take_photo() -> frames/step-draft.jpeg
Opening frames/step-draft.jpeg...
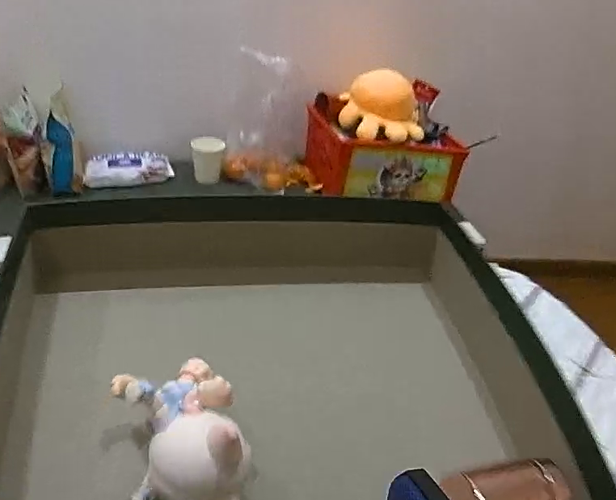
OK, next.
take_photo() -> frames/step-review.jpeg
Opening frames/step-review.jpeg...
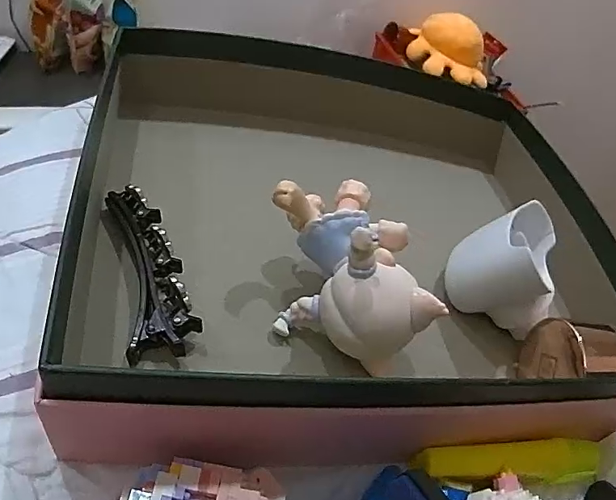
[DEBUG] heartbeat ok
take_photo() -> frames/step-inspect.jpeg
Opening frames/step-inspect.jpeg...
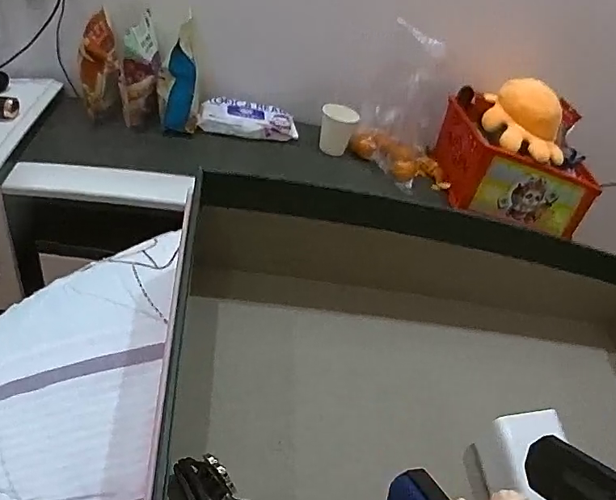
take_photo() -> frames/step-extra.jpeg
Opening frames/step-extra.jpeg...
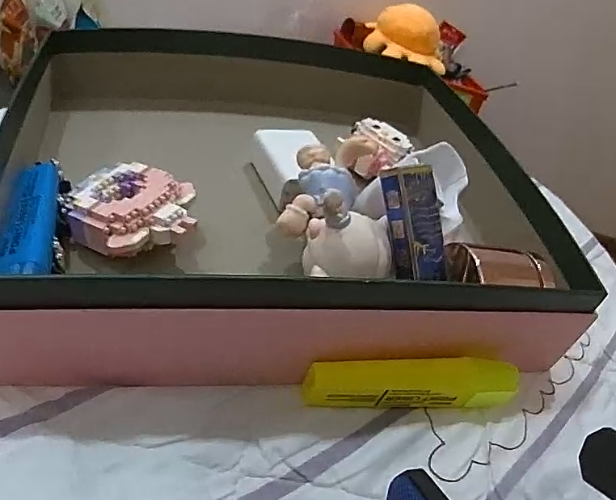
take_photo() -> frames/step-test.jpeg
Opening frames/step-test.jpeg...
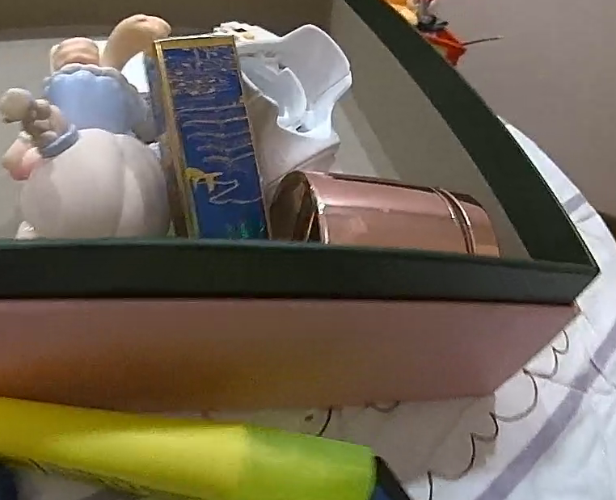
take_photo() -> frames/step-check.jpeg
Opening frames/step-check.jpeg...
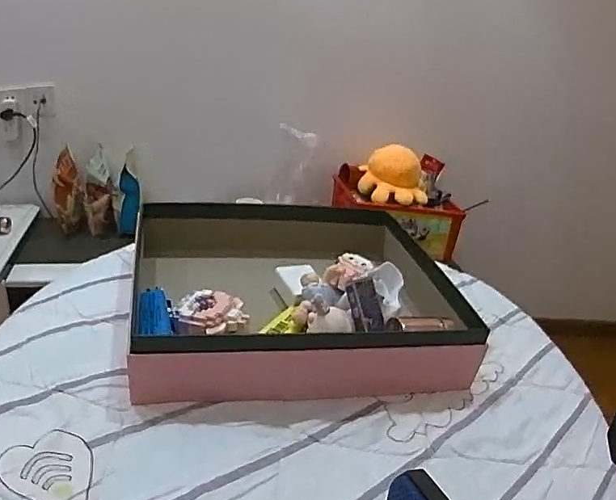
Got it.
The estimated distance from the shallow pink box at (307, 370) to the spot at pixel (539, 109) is one hundred fifty centimetres.
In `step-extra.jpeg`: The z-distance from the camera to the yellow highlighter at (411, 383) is nineteen centimetres.
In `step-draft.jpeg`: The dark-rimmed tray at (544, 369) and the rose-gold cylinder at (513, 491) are seven centimetres apart.
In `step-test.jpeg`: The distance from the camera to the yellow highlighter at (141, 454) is nine centimetres.
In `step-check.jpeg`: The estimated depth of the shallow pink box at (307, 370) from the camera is thirty-five centimetres.
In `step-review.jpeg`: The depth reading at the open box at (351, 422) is fifteen centimetres.
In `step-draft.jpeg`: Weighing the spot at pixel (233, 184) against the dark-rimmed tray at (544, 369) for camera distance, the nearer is the dark-rimmed tray at (544, 369).
